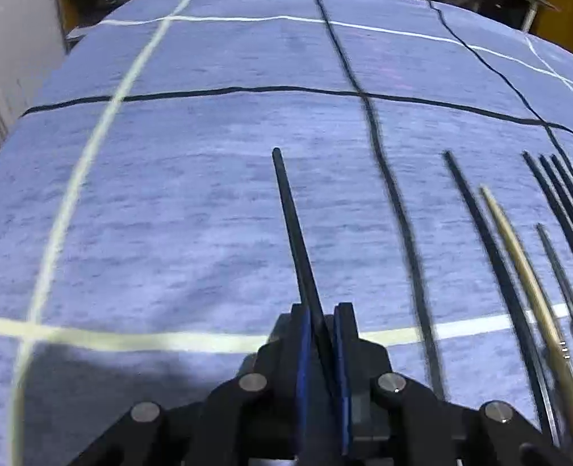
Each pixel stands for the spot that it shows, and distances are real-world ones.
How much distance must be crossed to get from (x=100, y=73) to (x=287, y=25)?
0.175 metres

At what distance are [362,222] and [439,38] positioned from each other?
0.968ft

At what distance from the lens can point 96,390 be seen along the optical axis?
0.103 meters

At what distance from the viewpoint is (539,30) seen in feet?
3.292

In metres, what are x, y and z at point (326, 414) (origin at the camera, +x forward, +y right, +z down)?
(0.107, 0.012, 0.062)

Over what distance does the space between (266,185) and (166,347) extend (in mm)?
86

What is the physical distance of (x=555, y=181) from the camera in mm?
187

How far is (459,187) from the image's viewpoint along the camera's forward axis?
17.4 centimetres

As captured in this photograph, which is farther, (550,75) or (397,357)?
(550,75)

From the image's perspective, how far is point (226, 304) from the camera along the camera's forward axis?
0.128 meters

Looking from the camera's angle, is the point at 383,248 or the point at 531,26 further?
the point at 531,26

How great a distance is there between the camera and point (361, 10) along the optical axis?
0.338m

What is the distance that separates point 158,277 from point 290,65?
0.183 meters

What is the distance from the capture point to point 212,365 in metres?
0.114

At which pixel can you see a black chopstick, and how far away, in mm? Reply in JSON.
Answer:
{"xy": [293, 226], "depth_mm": 152}

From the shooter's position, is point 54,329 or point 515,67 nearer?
point 54,329

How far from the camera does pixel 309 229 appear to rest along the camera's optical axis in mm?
151

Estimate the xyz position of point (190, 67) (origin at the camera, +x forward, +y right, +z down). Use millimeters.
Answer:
(227, -72, -118)
